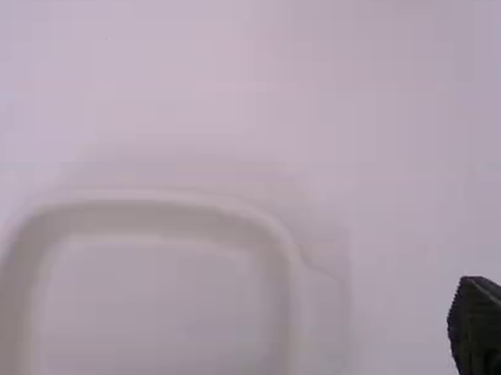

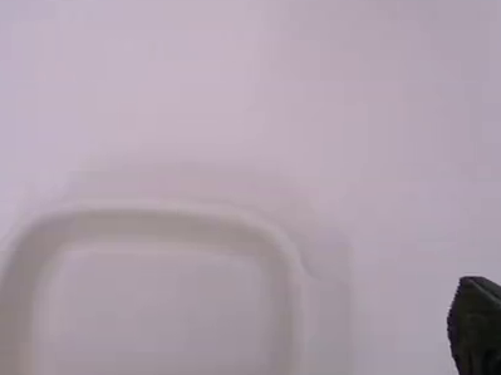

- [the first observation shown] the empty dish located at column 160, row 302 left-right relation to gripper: Left.
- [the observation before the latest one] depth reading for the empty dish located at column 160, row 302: 12.6in.
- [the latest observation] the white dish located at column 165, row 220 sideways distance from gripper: 1.4in to the left.
